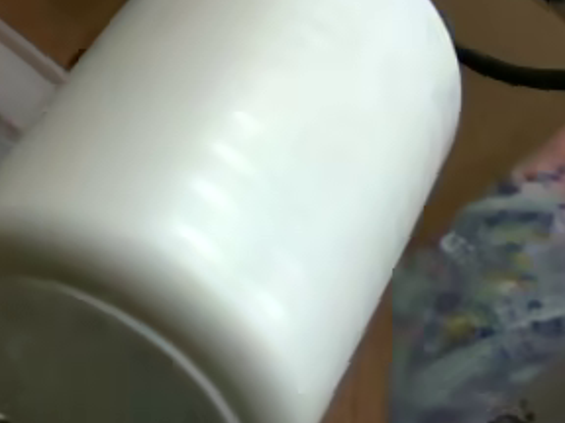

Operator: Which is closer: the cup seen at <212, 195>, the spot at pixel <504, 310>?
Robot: the cup seen at <212, 195>
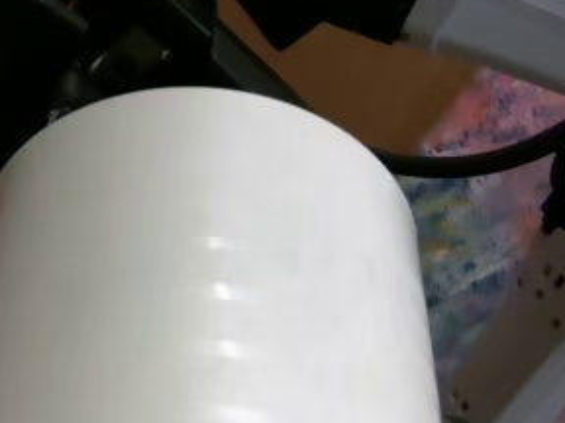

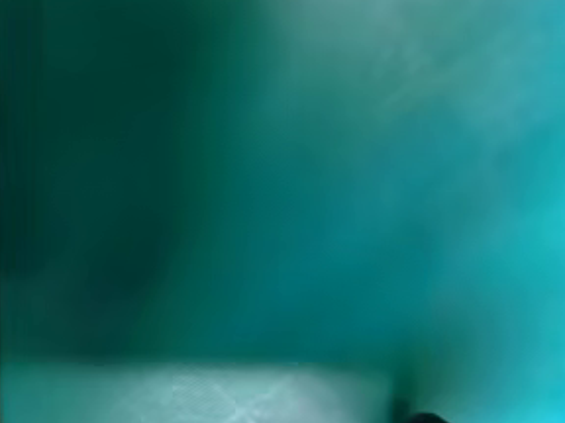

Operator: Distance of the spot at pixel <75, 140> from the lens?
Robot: roughly 8 cm
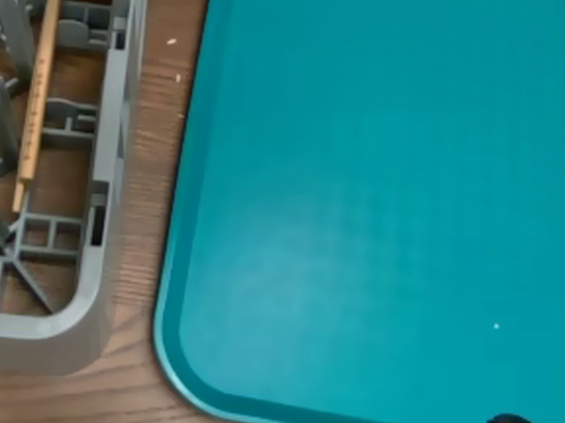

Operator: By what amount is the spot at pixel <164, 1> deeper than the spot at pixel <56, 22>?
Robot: roughly 7 cm
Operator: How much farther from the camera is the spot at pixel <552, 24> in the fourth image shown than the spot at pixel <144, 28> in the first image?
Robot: 39 cm
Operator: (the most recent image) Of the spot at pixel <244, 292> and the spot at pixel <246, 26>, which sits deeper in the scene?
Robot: the spot at pixel <246, 26>
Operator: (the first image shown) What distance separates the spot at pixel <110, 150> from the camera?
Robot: roughly 8 cm
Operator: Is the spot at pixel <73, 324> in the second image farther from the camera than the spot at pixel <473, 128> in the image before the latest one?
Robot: no
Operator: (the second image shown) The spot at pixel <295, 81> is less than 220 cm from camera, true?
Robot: yes
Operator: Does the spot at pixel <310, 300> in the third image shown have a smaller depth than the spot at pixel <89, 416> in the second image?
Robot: no
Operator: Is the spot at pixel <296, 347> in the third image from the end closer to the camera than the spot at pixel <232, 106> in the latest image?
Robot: yes
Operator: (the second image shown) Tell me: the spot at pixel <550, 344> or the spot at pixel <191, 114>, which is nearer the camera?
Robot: the spot at pixel <191, 114>
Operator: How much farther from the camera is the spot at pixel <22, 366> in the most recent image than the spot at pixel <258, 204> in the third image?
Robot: 21 cm
